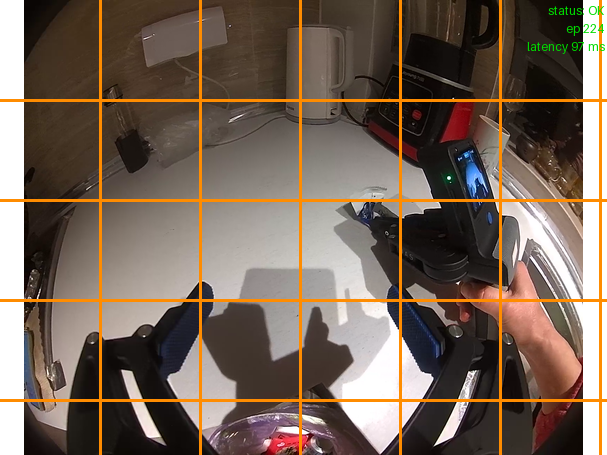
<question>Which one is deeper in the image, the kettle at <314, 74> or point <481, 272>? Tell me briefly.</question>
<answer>The kettle at <314, 74> is further.</answer>
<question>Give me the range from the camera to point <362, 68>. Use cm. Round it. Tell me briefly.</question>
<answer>Roughly 40 cm.</answer>
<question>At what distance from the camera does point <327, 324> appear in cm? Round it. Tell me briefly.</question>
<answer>20 cm, roughly.</answer>
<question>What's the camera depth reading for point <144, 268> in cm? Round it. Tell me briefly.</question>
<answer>That's 23 cm.</answer>
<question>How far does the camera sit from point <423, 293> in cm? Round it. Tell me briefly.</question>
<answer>About 21 cm.</answer>
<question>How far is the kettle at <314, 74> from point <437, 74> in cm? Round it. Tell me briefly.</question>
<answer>I get 26 cm.</answer>
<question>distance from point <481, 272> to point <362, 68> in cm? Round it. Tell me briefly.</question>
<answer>Roughly 50 cm.</answer>
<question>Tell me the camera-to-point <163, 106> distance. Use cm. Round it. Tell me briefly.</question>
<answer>That's 38 cm.</answer>
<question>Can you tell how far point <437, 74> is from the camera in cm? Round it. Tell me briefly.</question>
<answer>Around 26 cm.</answer>
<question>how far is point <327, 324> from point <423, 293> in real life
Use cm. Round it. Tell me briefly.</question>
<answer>~12 cm</answer>
